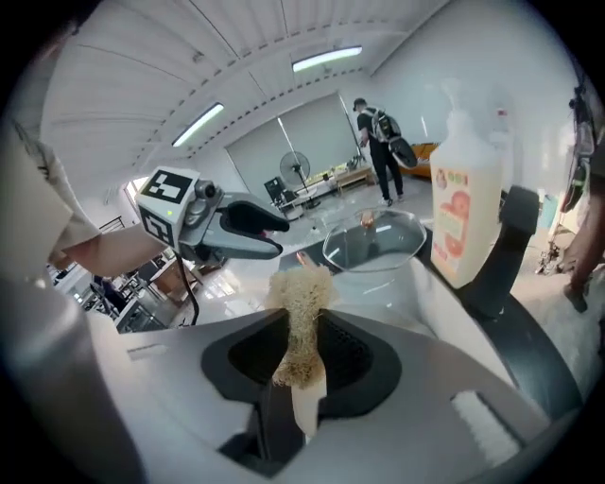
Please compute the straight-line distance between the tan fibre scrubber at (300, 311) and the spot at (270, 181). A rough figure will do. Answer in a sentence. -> The segment joining the tan fibre scrubber at (300, 311) and the spot at (270, 181) has a length of 3.6 m.
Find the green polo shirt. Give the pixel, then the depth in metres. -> I can't see the green polo shirt here.
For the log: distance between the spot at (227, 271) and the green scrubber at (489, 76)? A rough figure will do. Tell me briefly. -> I don't see any green scrubber in this image.
